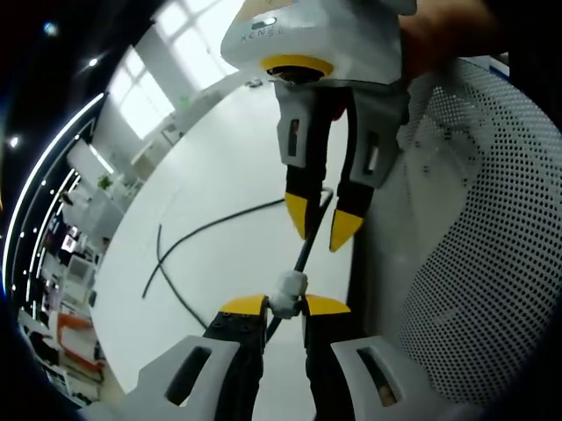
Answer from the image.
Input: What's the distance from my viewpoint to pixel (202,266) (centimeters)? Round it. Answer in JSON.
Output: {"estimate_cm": 33}
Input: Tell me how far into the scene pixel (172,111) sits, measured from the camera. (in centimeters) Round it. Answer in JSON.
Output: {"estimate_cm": 251}
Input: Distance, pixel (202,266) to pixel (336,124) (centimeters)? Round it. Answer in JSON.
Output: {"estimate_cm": 47}
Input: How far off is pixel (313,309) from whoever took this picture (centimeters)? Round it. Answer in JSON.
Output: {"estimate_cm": 9}
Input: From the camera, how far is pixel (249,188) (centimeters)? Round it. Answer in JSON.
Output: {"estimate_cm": 41}
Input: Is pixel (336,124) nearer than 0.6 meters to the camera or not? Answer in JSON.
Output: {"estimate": true}
